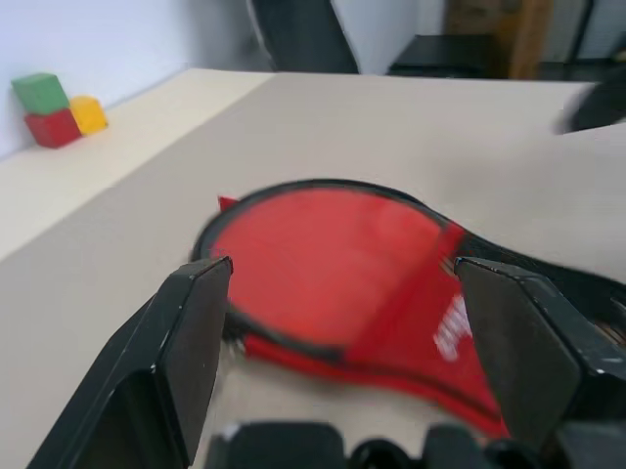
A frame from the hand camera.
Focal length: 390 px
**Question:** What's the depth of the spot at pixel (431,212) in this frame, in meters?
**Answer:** 0.289 m

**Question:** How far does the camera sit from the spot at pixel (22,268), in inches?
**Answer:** 12.7 in

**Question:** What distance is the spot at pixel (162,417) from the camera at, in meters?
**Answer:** 0.061 m

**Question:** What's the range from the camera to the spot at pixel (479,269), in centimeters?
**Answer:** 9.4 cm

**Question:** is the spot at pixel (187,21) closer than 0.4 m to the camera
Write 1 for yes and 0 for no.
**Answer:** 0

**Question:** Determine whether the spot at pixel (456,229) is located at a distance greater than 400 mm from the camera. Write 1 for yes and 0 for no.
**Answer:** 0

